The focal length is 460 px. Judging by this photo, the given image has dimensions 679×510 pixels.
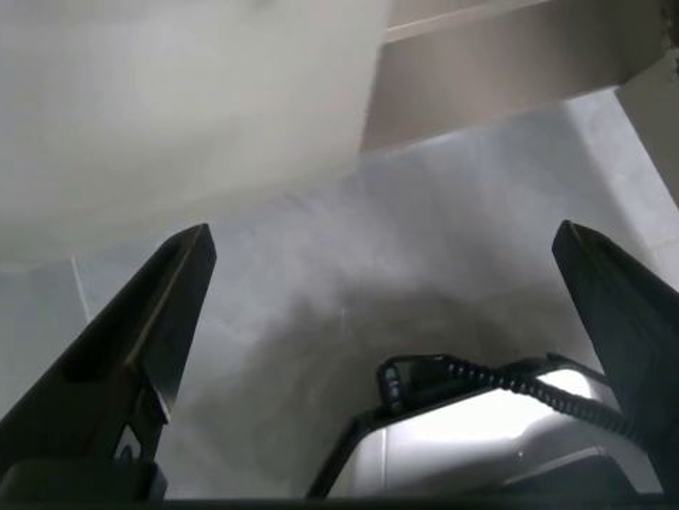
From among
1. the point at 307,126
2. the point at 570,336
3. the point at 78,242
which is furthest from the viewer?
the point at 570,336

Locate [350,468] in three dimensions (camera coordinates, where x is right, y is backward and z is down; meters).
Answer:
(0.011, -0.491, 0.229)

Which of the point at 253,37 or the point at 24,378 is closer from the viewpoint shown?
the point at 253,37

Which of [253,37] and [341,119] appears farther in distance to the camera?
[341,119]

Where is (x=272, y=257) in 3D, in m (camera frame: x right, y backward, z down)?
(-0.101, -0.702, 0.003)

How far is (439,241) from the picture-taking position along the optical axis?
0.716 meters

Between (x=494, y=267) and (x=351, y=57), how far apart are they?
1.685 ft

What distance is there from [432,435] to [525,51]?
50.8 centimetres

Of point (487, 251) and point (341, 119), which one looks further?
point (487, 251)

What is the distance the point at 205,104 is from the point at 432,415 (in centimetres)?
37.5

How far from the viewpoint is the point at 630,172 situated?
737 millimetres

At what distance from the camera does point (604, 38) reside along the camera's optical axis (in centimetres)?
61.7

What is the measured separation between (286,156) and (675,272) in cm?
67.0

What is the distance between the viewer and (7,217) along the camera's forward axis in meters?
0.374

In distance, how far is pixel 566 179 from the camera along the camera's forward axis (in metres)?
0.732

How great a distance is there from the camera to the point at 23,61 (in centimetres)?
19.4

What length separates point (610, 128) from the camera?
743mm

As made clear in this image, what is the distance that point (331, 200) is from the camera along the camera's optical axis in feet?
2.337

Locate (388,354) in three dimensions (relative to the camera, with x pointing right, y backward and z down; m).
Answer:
(0.074, -0.700, 0.152)

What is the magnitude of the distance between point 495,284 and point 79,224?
0.566 metres

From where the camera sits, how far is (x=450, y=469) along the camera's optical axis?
0.509 meters

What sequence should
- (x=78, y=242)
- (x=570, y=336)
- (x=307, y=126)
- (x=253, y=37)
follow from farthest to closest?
(x=570, y=336), (x=78, y=242), (x=307, y=126), (x=253, y=37)

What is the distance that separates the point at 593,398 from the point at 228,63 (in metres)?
0.474
